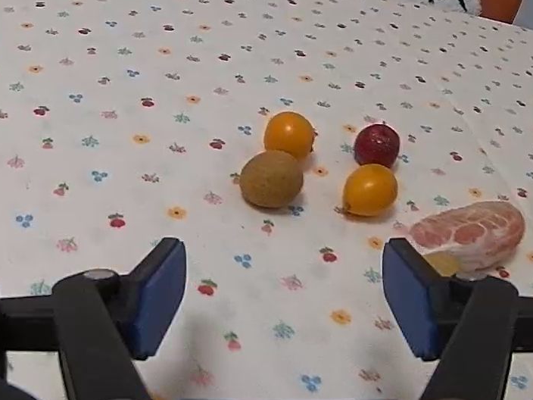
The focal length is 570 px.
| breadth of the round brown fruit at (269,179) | 3 cm |
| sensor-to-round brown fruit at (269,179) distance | 24 cm |
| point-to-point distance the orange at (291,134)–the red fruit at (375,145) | 5 cm |
